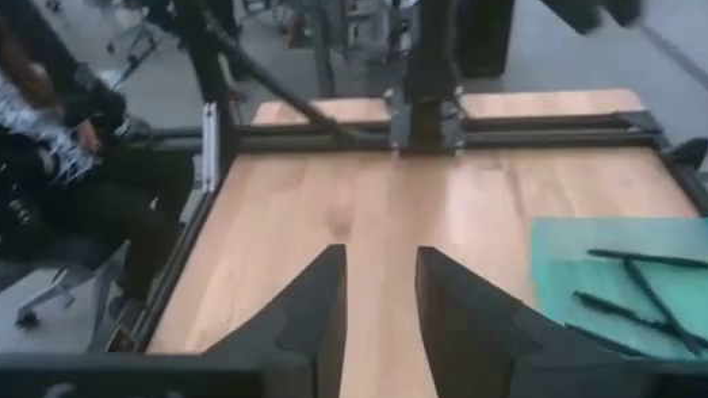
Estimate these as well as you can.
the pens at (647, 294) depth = 52 centimetres
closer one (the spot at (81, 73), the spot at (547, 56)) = the spot at (81, 73)
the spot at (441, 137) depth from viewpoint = 75 centimetres
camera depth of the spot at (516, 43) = 308 centimetres
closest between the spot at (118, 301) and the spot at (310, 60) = the spot at (118, 301)
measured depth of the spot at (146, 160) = 83 centimetres
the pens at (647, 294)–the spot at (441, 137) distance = 37 centimetres
